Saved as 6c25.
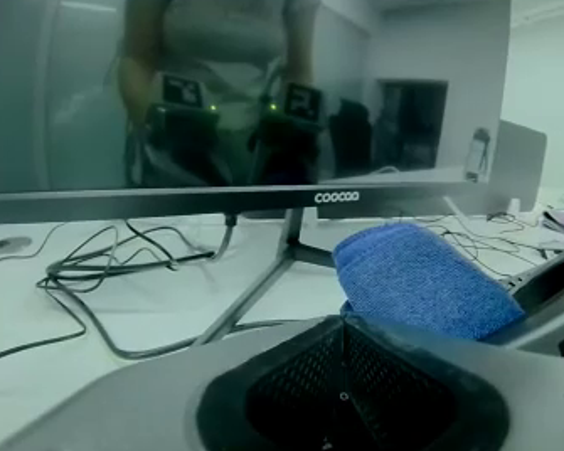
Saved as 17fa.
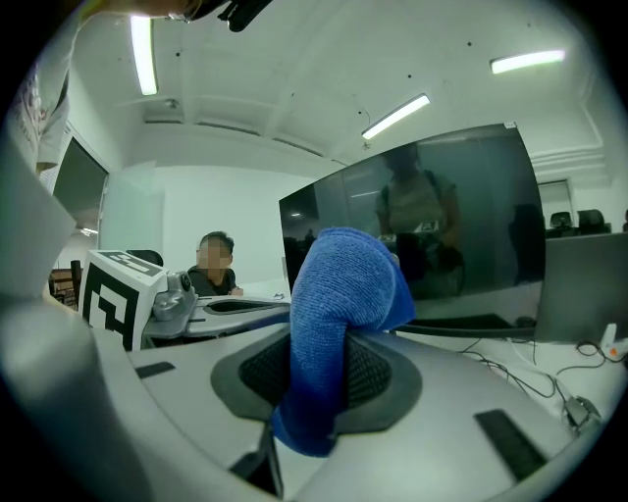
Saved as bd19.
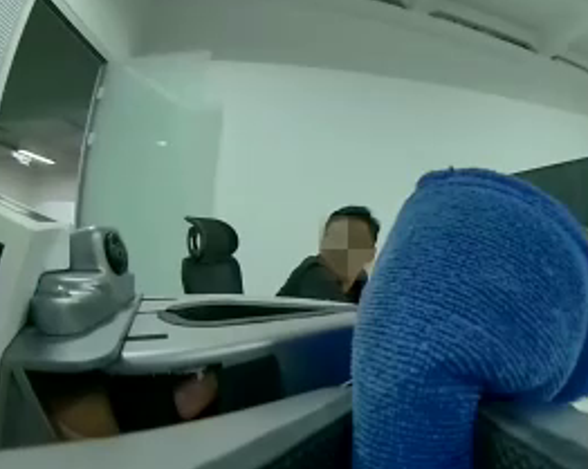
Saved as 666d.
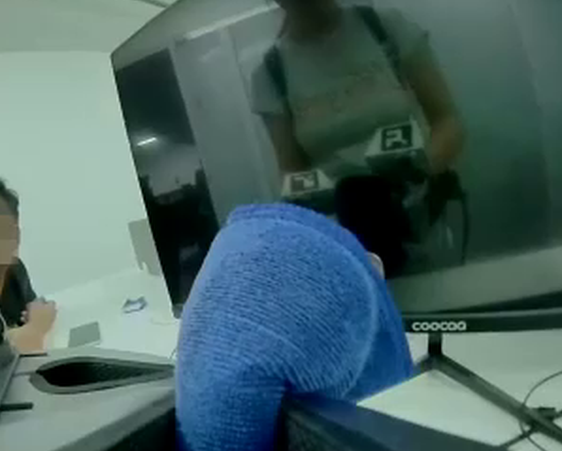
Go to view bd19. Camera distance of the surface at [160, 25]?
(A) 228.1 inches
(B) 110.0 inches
(B) 110.0 inches
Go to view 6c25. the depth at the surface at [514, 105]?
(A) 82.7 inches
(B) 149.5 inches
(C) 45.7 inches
(A) 82.7 inches
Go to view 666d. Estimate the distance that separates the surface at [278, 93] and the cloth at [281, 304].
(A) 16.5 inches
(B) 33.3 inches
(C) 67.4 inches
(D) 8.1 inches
(D) 8.1 inches
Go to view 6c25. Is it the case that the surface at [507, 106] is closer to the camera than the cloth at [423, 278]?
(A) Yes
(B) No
(B) No
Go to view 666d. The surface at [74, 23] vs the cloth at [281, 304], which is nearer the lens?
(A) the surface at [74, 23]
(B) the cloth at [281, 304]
(B) the cloth at [281, 304]
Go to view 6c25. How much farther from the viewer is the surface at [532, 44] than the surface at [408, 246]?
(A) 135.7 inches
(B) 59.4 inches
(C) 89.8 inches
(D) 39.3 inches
(B) 59.4 inches
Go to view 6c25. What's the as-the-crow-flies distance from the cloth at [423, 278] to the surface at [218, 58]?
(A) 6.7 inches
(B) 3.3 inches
(A) 6.7 inches
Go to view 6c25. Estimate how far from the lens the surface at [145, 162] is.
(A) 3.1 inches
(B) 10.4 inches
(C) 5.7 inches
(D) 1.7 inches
(C) 5.7 inches
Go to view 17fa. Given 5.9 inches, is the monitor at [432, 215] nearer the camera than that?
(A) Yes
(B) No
(B) No
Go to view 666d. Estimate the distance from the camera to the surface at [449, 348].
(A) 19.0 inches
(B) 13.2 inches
(B) 13.2 inches
